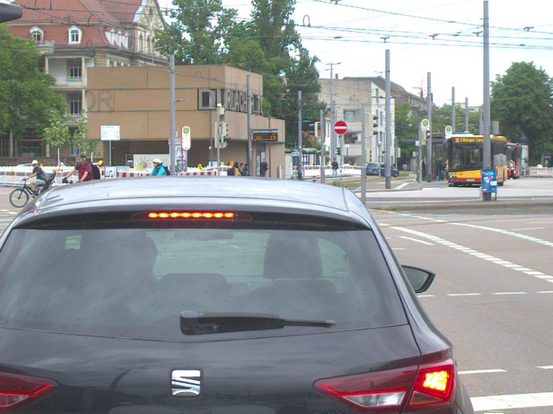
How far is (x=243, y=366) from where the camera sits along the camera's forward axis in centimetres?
426

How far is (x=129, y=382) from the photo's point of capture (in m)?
4.17

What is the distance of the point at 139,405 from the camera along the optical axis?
4.21m

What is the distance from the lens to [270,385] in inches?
167

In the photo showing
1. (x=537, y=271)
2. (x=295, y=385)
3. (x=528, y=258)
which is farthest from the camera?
(x=528, y=258)

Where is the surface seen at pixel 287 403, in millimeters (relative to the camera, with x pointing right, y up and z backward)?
(27, -515, -4169)

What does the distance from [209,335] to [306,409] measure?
0.34 metres

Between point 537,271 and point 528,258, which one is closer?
point 537,271

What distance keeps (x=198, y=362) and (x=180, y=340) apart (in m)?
0.09

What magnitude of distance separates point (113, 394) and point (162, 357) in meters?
0.18

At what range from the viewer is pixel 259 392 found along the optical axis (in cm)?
422

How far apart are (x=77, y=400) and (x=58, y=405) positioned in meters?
0.07

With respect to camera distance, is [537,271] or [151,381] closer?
[151,381]

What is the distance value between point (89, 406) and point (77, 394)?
0.24 ft

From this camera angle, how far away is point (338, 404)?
424 centimetres

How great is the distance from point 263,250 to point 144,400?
2.33ft

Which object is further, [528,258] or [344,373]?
[528,258]

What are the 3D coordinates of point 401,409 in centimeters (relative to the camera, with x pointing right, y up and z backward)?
(34, -56, -436)

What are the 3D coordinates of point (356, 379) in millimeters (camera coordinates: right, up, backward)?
(216, -460, -4233)

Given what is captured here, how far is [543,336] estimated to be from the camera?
14504 millimetres

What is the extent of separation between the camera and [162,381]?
4237 millimetres

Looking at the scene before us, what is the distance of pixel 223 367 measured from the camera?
4.20 metres

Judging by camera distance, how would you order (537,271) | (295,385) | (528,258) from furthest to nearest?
1. (528,258)
2. (537,271)
3. (295,385)
